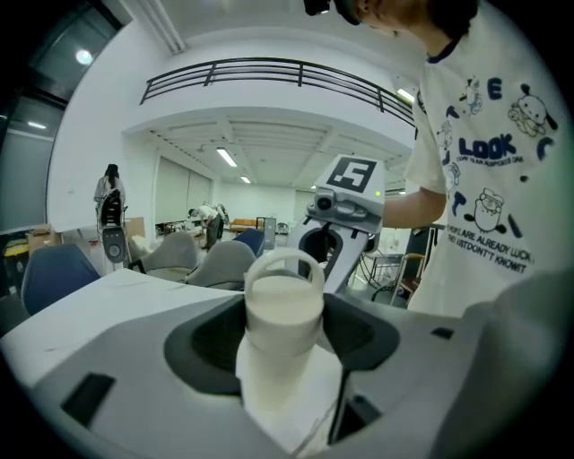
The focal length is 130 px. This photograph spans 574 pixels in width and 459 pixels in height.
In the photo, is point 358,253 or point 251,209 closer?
point 358,253

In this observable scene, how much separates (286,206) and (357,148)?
3.549m

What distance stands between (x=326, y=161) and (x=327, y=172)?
13.525ft

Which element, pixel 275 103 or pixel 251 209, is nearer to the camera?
pixel 275 103

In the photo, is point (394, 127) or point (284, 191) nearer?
point (394, 127)

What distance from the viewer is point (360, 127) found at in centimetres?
155.3

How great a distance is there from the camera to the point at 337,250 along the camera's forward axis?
5.88 inches

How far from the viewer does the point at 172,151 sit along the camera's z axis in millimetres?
2747

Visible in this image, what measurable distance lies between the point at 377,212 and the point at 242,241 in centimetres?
114.0

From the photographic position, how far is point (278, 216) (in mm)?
5672

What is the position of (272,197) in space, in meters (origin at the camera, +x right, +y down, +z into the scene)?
(-0.522, -1.311, 5.516)

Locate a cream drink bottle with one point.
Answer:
[281, 310]

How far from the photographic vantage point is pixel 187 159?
11.453 ft

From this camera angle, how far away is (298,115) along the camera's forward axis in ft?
5.022

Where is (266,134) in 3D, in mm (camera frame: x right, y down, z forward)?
(-380, -2006, 2514)

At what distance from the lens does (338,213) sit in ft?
0.531

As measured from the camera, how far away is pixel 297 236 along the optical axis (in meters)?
0.179

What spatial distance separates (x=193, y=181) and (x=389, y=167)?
6.148 metres
